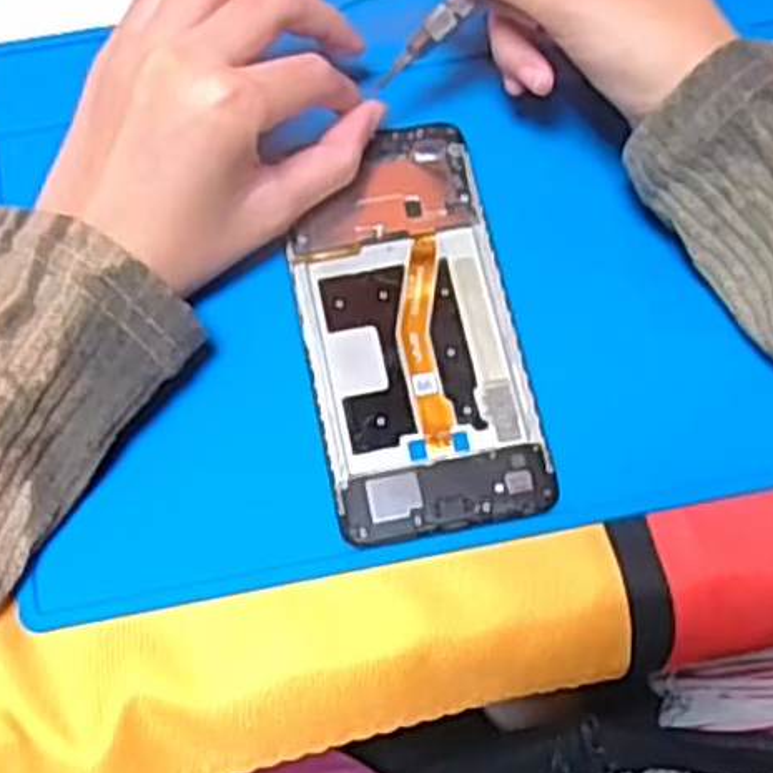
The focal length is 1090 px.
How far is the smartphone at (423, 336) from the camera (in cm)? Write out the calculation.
Edge pixels: (383, 132), (481, 528)
Real span parallel to the image plane ≈ 13.9 cm
Span in the image = √((481 - 383)² + (528 - 132)²) = 408 px
Depth = focal length × real span / span in the image = 1090 × 13.9 / 408 = 37.1 cm
